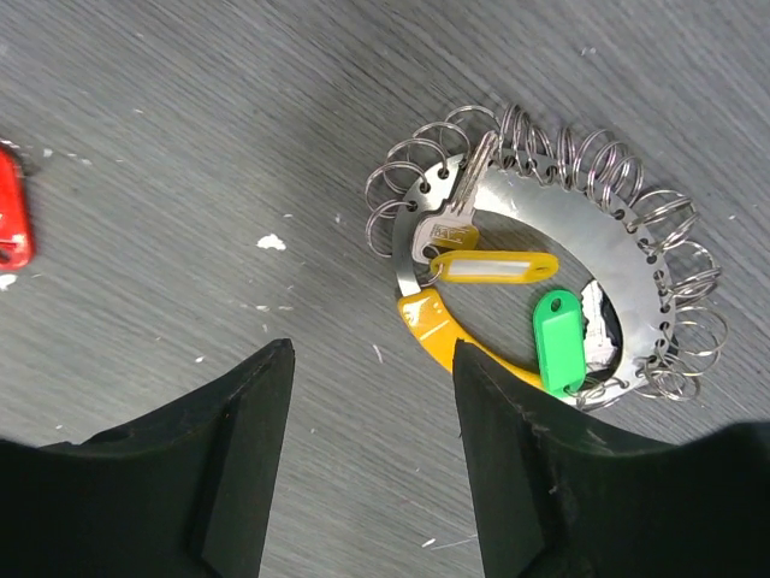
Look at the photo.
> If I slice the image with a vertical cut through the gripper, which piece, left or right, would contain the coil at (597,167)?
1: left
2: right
2
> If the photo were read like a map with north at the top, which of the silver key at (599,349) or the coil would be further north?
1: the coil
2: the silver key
1
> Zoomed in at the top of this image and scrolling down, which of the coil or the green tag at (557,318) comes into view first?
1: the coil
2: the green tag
1
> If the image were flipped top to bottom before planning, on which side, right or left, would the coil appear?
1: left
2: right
2
